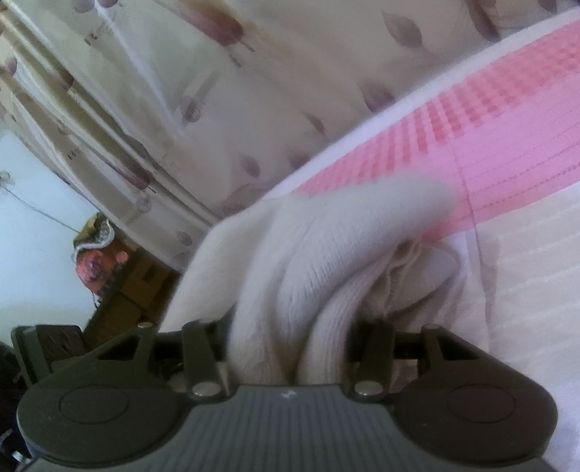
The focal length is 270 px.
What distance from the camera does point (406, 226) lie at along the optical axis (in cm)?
9.2

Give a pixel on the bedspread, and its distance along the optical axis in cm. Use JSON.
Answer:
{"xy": [513, 143], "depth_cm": 16.2}

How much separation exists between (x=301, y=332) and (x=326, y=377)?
1.7 centimetres

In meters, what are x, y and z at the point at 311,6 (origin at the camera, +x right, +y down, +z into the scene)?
(0.038, -0.410, 0.361)

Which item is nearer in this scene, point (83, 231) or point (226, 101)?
point (226, 101)

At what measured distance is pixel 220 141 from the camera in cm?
66.6

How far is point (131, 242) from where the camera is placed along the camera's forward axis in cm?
103.1

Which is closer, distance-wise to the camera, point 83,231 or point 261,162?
point 261,162

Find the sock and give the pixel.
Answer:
[328,236]

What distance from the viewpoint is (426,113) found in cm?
32.5

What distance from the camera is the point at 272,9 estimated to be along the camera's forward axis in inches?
14.92

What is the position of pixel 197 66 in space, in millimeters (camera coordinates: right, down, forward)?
(-211, -388, 515)

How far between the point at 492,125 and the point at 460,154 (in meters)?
0.05

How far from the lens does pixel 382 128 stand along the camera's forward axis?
0.42 metres

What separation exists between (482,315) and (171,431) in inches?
5.80

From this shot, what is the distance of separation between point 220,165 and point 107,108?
1.258 feet

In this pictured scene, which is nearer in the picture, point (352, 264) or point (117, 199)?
point (352, 264)

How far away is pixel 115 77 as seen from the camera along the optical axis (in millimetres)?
541

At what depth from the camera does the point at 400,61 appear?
0.40 meters
